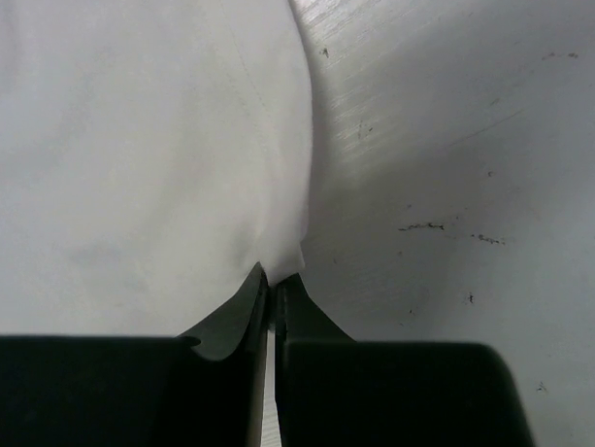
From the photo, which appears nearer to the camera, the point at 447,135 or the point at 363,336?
the point at 447,135

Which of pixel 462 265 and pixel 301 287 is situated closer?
pixel 301 287

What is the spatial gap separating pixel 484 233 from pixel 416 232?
0.022m

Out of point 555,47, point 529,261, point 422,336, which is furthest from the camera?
point 422,336

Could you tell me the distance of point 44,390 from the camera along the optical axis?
1.20 inches

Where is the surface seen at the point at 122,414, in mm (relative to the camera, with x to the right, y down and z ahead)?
(-14, 15, 29)

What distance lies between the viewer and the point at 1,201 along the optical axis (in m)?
0.154

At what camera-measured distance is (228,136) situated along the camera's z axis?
12.8cm

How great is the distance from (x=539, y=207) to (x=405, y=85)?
0.059 meters

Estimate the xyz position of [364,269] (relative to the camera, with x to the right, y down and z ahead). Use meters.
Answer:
(0.025, 0.017, 0.143)

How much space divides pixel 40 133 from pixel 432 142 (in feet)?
0.455

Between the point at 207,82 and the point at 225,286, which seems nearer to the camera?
the point at 207,82

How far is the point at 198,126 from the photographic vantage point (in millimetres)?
128

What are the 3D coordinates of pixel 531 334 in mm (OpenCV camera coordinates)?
(89, 42, 143)

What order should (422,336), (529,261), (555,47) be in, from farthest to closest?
(422,336), (529,261), (555,47)

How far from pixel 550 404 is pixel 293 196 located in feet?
0.454

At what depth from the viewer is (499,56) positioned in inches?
4.21

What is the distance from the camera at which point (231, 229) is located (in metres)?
0.144

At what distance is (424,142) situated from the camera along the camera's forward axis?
0.120 metres

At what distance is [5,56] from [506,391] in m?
0.167

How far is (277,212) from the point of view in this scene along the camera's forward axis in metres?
0.137

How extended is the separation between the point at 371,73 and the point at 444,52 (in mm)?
21

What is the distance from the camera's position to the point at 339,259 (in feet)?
0.468
